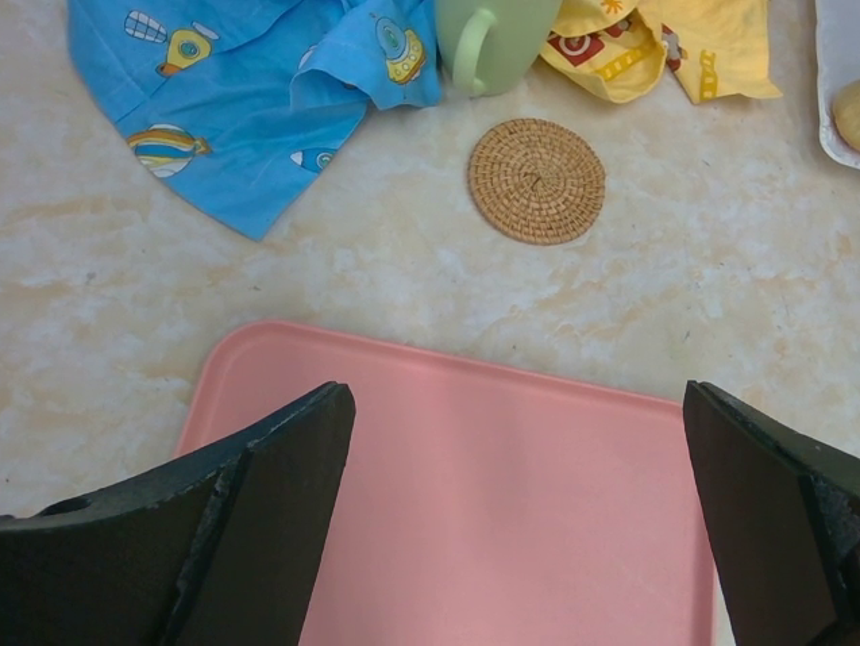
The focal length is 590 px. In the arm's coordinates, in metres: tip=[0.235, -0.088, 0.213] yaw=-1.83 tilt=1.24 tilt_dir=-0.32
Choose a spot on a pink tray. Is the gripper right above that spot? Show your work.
Pink tray: pixel (516, 538)
Going straight down, the gripper lands at: (446, 477)
Gap right in the picture ~ 0.041 m
Gap up in the picture ~ -0.033 m
Picture right, in the arm's axes = (cos(yaw), sin(yaw)) = (cos(-1.83), sin(-1.83)) = (-0.256, -0.967)
Picture up, in the arm's axes = (-sin(yaw), cos(yaw)) = (0.967, -0.256)
Move = gap right * picture right + gap up * picture up = 0.041 * (-0.256, -0.967) + (-0.033) * (0.967, -0.256) = (-0.042, -0.031) m
Target = tip + move = (0.235, -0.088) + (-0.042, -0.031) = (0.193, -0.119) m
Length of the move = sqrt((-0.042)**2 + (-0.031)**2) = 0.052 m
Lined up (within 0.02 m)? 0.052 >= 0.02, so no
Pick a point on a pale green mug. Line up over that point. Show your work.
Pale green mug: pixel (492, 27)
Going straight down, the gripper lands at: (446, 477)
Gap right in the picture ~ 0.007 m
Gap up in the picture ~ 0.252 m
Picture right, in the arm's axes = (cos(yaw), sin(yaw)) = (cos(-1.83), sin(-1.83)) = (-0.256, -0.967)
Picture up, in the arm's axes = (-sin(yaw), cos(yaw)) = (0.967, -0.256)
Move = gap right * picture right + gap up * picture up = 0.007 * (-0.256, -0.967) + 0.252 * (0.967, -0.256) = (0.242, -0.071) m
Target = tip + move = (0.235, -0.088) + (0.242, -0.071) = (0.477, -0.159) m
Length of the move = sqrt(0.242**2 + (-0.071)**2) = 0.252 m
Lined up before moving (within 0.02 m)? 0.252 >= 0.02, so no
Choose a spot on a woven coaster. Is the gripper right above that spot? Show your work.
Woven coaster: pixel (536, 173)
Going straight down, the gripper lands at: (446, 477)
Gap right in the picture ~ 0.052 m
Gap up in the picture ~ 0.206 m
Picture right, in the arm's axes = (cos(yaw), sin(yaw)) = (cos(-1.83), sin(-1.83)) = (-0.256, -0.967)
Picture up, in the arm's axes = (-sin(yaw), cos(yaw)) = (0.967, -0.256)
Move = gap right * picture right + gap up * picture up = 0.052 * (-0.256, -0.967) + 0.206 * (0.967, -0.256) = (0.186, -0.103) m
Target = tip + move = (0.235, -0.088) + (0.186, -0.103) = (0.421, -0.191) m
Length of the move = sqrt(0.186**2 + (-0.103)**2) = 0.213 m
Lined up (within 0.02 m)? 0.213 >= 0.02, so no
